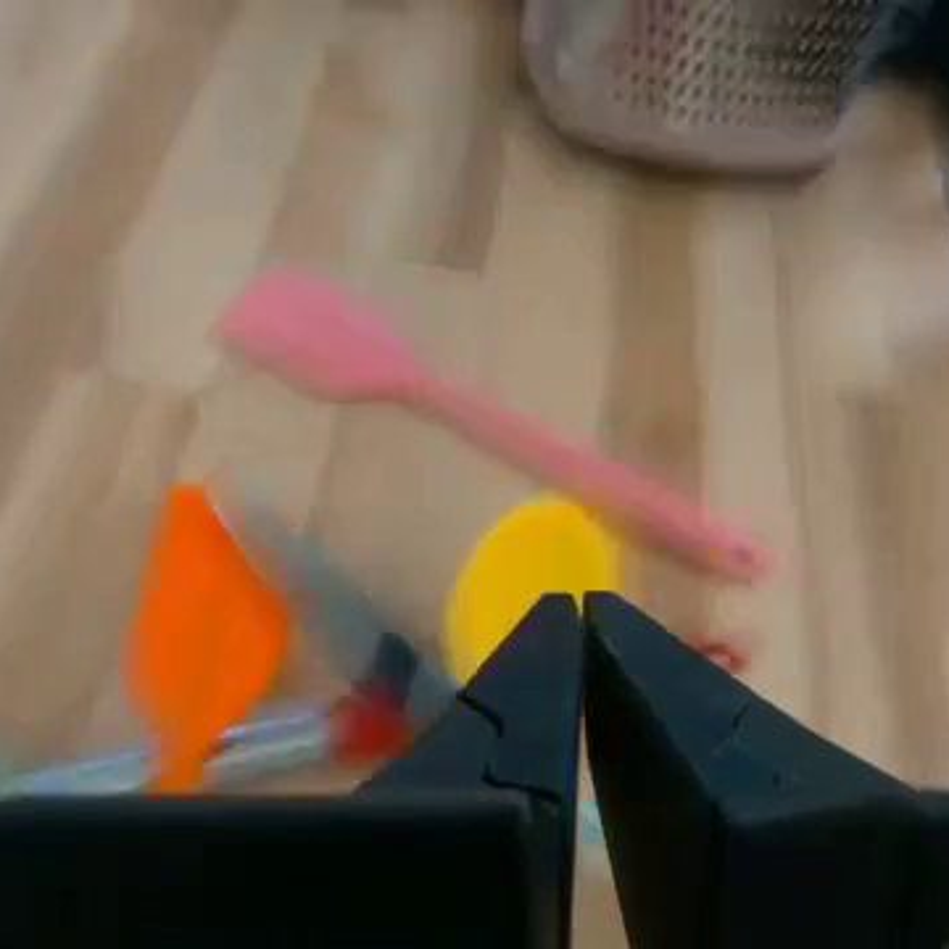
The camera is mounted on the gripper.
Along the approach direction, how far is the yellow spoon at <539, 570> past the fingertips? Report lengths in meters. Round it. 0.12
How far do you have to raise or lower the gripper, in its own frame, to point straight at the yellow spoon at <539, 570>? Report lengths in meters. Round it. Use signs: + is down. 0.05
